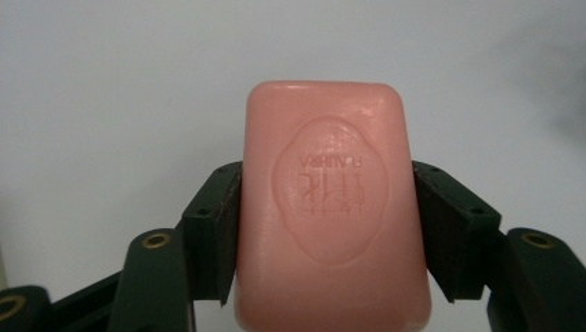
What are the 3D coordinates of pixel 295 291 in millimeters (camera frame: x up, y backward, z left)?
(-31, -74, 0)

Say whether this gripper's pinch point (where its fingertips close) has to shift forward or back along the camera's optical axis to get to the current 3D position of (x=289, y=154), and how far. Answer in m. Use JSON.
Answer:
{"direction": "back", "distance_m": 0.029}

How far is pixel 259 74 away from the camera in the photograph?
223mm

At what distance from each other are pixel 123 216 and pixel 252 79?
0.408 feet

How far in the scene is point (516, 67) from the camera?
0.245 meters

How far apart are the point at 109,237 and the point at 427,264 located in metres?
0.157

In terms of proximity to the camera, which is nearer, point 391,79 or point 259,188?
point 259,188

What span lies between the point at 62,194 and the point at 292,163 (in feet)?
0.522

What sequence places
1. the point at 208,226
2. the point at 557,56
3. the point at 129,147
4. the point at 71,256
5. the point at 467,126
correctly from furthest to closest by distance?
the point at 557,56 > the point at 467,126 > the point at 129,147 > the point at 71,256 > the point at 208,226

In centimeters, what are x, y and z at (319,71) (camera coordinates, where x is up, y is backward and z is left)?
(7.2, -22.8, -2.0)

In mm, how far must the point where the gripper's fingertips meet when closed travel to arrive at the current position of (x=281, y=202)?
36

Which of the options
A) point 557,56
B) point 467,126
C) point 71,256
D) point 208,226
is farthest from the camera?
point 557,56

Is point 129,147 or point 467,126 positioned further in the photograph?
point 467,126

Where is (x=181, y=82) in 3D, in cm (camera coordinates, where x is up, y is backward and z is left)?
(6.0, -21.5, 8.0)

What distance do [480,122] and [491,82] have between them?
0.149 ft

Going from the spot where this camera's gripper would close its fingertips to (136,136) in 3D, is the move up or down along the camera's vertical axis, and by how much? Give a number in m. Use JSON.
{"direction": "up", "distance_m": 0.027}

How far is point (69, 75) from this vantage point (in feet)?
0.696

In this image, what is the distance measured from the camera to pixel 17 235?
0.158 metres

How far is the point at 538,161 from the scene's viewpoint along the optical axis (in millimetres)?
201

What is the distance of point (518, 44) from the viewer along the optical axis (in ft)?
0.847

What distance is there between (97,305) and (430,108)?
0.222 meters

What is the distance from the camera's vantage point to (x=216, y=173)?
90mm

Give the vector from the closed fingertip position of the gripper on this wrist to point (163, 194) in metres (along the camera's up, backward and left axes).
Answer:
(-0.009, -0.061, 0.085)

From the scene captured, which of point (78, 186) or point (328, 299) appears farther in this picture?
point (78, 186)

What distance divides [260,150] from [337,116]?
0.081ft

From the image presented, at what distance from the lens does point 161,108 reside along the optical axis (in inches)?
8.00

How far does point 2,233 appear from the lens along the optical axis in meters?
0.159
